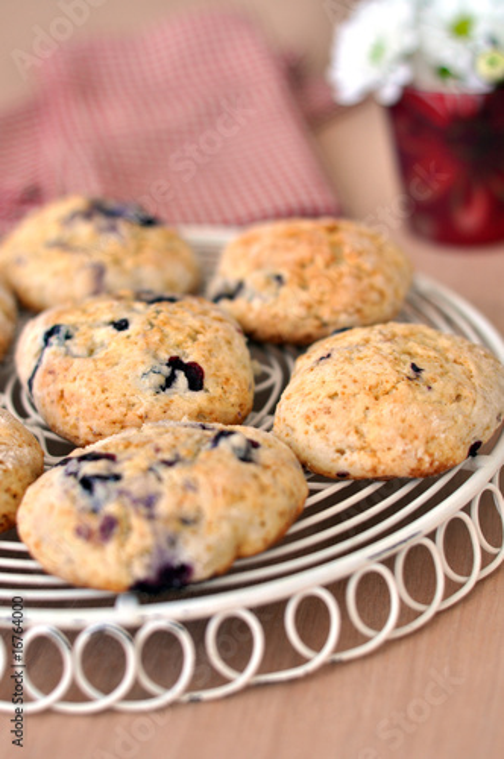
wondering how long the blueberry scone located at (161, 504) is
Reply in plain English.

Around 3.2 inches long.

what depth is the blueberry scone located at (161, 504) at
Reply in plain English.

About 13.3 inches from the camera.

